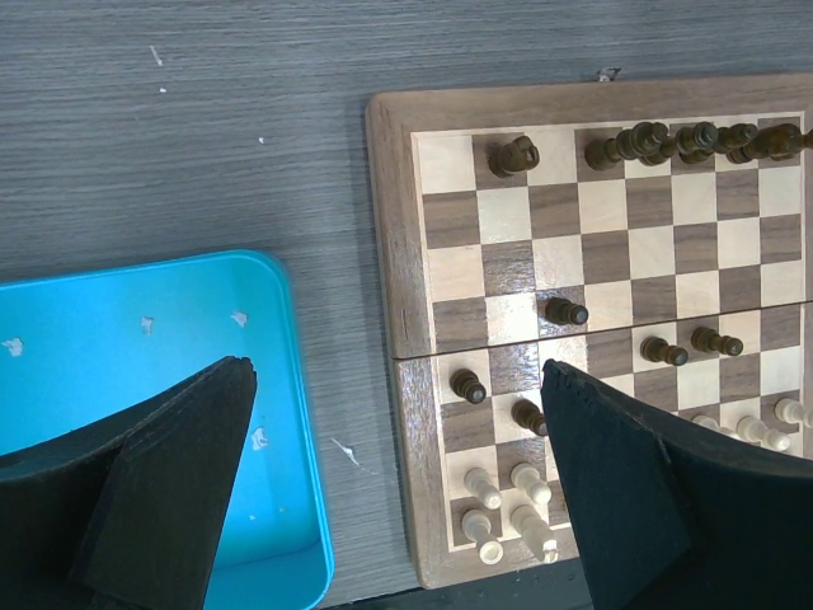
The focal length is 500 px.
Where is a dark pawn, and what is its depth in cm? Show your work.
Location: (464, 381)
Opposite edges: (454, 373), (482, 401)
Apparent size = sqrt((482 - 454)^2 + (401 - 373)^2) = 40 px
Real size ≈ 2.3 cm
Distance = focal length * real size / apparent size = 500 * 2.3 / 40 = 28.8 cm
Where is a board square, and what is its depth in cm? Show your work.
Location: (554, 203)
Opposite edges: (552, 184), (556, 235)
Apparent size = sqrt((556 - 552)^2 + (235 - 184)^2) = 51 px
Real size ≈ 2.9 cm
Distance = focal length * real size / apparent size = 500 * 2.9 / 51 = 28.4 cm
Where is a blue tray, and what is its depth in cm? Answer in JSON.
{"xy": [108, 337], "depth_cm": 26.9}
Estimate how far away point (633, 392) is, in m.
0.305
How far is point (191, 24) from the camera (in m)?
0.262
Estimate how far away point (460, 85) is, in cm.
29.1
